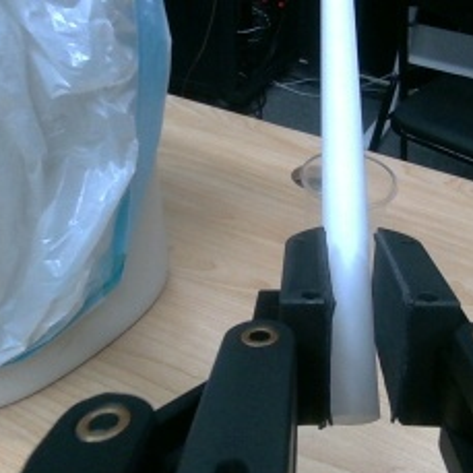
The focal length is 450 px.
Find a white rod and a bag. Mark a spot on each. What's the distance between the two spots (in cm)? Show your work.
White rod: at (343, 209), depth ≈ 11.6 cm
Bag: at (11, 133), depth ≈ 16.7 cm
Gap across the image ≈ 12.5 cm
Depth gap = 16.7 − 11.6 = 5.1 cm
Distance = √(gap across the image² + depth gap²) = √(12.5² + 5.1²) = 13.5 cm
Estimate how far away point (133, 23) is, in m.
0.192
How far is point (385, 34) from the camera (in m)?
1.912
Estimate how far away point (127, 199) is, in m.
0.230
